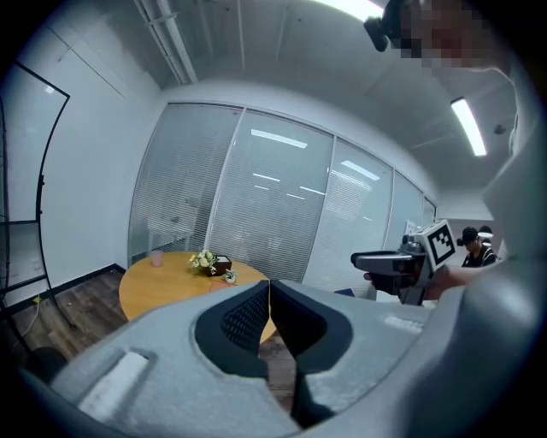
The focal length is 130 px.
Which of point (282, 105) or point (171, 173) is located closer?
point (171, 173)

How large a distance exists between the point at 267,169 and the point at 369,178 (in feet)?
4.50

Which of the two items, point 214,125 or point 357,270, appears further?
point 357,270

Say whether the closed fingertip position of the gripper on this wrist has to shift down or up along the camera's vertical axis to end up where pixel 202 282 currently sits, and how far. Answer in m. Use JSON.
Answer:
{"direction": "down", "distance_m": 0.369}

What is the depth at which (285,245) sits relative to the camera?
4.414 ft

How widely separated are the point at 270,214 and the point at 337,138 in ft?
4.25

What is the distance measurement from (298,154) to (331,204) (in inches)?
26.27

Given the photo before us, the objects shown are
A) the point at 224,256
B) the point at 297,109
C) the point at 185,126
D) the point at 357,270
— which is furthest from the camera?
the point at 357,270

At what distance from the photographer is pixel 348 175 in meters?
1.42

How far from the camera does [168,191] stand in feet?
3.88

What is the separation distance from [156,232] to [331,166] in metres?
2.15

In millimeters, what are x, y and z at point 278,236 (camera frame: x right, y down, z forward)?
(60, 202, 1333)

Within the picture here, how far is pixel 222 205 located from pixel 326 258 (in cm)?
129.7

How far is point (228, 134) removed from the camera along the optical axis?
4.061 feet

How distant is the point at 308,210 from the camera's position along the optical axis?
1.36 meters

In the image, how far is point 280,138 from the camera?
131.0 cm

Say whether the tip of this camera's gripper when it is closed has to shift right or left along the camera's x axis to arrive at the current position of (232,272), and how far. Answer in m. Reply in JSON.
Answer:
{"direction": "left", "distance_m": 0.283}

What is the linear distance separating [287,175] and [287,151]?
277 mm

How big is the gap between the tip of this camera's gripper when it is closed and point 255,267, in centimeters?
130.8

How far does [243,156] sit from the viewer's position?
1.27m

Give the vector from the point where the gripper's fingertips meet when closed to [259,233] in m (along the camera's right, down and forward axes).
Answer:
(-0.142, 0.110, 1.201)

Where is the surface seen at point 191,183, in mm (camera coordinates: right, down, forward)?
(-849, -356, 1214)

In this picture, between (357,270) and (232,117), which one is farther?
(357,270)

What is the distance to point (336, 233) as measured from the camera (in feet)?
4.62

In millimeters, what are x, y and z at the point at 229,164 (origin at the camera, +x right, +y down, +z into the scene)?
(-446, -547, 1253)

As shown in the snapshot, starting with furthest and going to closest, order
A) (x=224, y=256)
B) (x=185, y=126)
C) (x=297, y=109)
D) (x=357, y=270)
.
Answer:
(x=357, y=270) → (x=297, y=109) → (x=185, y=126) → (x=224, y=256)

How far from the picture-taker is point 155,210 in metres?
1.17
